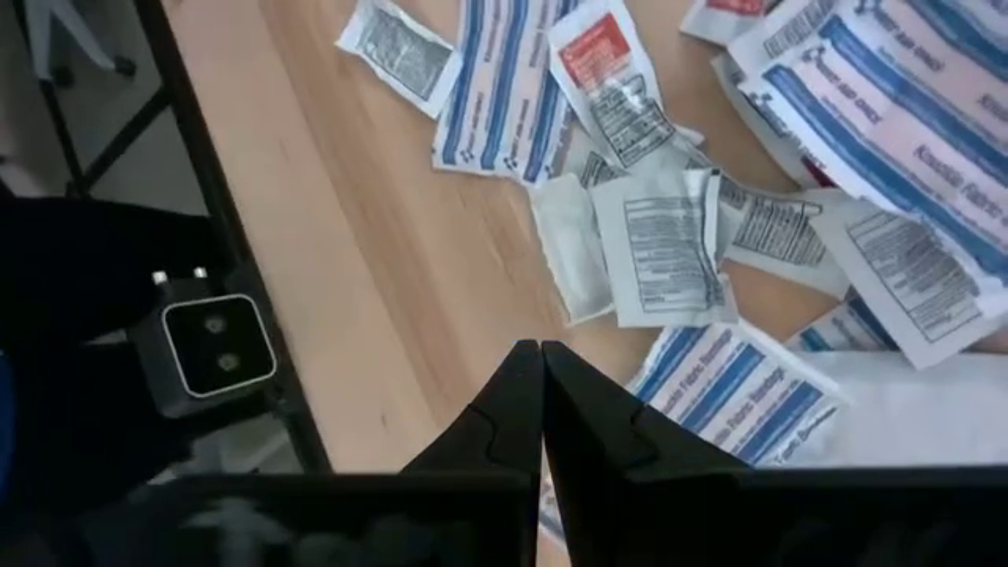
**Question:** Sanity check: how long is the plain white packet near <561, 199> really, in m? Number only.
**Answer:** 0.051

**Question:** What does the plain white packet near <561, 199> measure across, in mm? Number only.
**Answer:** 20

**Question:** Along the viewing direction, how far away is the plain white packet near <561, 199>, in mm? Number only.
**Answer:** 183

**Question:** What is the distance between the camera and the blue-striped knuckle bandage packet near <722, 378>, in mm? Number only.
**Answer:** 165

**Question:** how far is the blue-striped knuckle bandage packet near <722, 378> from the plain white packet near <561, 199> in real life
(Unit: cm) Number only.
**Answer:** 8.0

